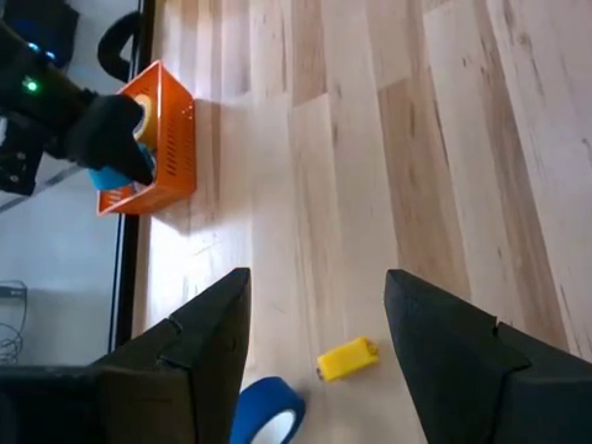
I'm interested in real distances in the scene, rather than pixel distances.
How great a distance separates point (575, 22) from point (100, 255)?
2.302m

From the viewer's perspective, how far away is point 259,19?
17.06 inches

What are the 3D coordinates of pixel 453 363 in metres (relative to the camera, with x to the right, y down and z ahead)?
(0.028, 0.026, 0.073)

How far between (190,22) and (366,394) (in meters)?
0.486

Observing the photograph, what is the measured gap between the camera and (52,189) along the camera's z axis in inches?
107.21

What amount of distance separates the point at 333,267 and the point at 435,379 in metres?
0.232

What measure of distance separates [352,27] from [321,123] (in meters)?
0.090

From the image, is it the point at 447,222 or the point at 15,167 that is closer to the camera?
the point at 447,222

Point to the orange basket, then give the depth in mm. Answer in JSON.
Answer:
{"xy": [160, 141], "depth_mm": 404}

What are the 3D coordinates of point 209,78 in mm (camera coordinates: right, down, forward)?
(-102, -168, 465)

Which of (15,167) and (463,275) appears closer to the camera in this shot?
(463,275)

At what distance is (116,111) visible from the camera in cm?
33.7

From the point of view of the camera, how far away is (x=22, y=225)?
2884mm

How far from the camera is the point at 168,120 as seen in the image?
422 millimetres

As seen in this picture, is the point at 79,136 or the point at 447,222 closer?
the point at 447,222

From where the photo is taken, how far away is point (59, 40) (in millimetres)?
2930

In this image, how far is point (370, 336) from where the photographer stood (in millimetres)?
281

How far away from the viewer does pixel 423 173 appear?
0.285 meters
